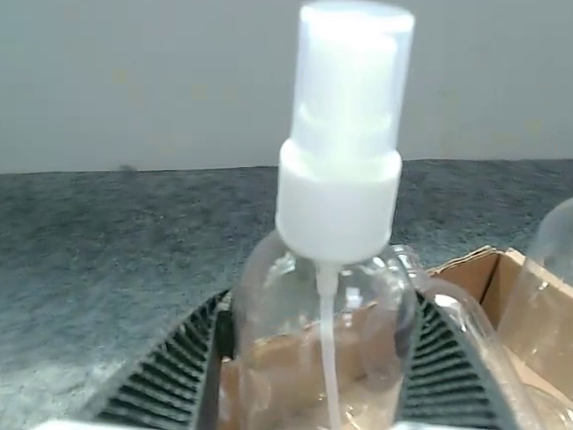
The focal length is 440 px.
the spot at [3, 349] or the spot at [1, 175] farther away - The spot at [1, 175]
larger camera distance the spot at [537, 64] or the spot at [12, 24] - The spot at [537, 64]
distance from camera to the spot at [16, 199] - 290mm
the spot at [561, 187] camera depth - 316mm
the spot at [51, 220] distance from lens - 271mm
